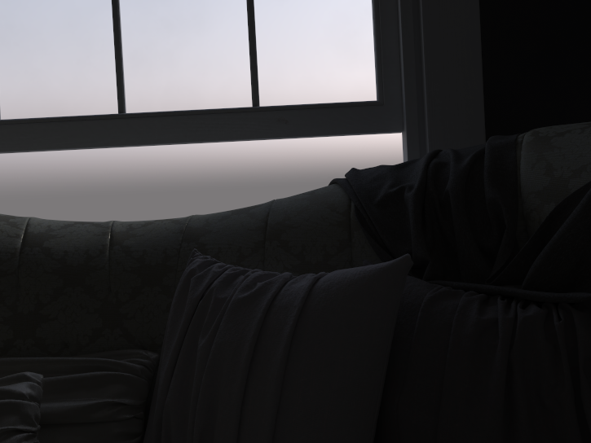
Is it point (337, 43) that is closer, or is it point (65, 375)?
point (65, 375)

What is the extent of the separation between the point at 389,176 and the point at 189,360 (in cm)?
65

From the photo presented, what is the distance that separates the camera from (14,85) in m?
2.32

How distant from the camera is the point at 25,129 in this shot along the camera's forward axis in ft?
7.56

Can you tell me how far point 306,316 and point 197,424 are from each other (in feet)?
0.91

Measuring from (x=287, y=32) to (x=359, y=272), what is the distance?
1.19 meters

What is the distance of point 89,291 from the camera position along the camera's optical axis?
5.55 feet

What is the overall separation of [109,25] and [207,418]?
1.45 metres

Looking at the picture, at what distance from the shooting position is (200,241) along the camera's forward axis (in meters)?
1.75

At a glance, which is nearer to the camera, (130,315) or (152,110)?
(130,315)

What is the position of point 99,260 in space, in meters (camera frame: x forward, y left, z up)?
(1.73, 0.46, -0.09)

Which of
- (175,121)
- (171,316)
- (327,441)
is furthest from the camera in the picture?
(175,121)

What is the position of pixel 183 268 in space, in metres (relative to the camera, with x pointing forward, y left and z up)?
(1.71, 0.26, -0.11)

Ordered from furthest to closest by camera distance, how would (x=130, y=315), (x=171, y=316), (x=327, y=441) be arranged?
1. (x=130, y=315)
2. (x=171, y=316)
3. (x=327, y=441)

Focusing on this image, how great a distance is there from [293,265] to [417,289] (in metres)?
0.34

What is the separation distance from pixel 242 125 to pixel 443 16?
0.71 metres

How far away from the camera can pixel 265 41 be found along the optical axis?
2.31m

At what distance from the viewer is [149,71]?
7.60 ft

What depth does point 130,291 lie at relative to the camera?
1.69 m

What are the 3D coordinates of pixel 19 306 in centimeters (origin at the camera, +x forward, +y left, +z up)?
(168, 63, -19)

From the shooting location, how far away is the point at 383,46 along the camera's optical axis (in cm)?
228

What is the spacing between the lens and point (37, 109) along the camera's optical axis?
2.33m
